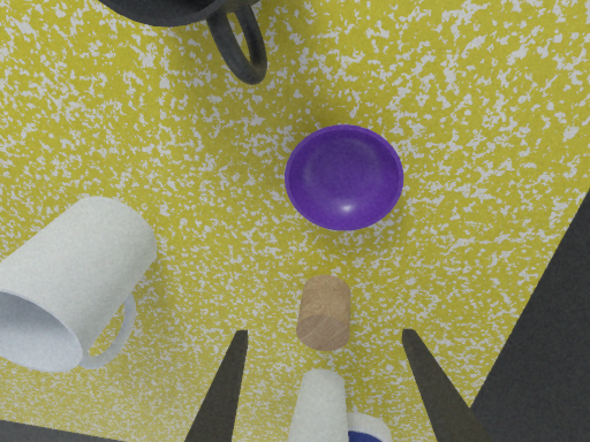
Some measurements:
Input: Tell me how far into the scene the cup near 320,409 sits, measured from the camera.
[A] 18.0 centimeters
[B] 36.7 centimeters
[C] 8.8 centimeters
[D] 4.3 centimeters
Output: [B] 36.7 centimeters
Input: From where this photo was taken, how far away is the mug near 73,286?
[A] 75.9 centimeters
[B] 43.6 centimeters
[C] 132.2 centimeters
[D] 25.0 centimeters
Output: [D] 25.0 centimeters
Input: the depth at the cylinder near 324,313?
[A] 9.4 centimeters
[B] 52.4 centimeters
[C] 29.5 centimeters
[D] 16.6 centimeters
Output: [C] 29.5 centimeters
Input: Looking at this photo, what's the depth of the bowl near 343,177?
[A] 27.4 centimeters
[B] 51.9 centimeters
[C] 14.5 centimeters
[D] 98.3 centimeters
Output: [A] 27.4 centimeters
